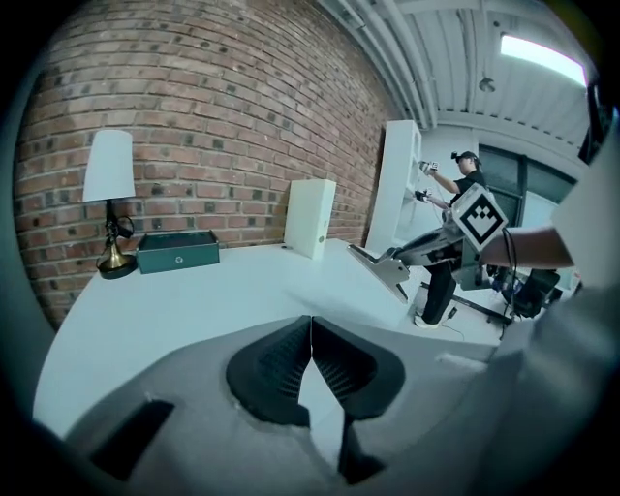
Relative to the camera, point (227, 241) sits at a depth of 57.1 centimeters.
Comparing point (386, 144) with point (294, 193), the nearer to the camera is point (294, 193).
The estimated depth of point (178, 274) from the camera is 32.7 centimeters.
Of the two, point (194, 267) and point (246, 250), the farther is point (246, 250).
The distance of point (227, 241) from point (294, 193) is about 37.6 centimeters.
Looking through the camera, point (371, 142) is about 110.6 centimeters away.
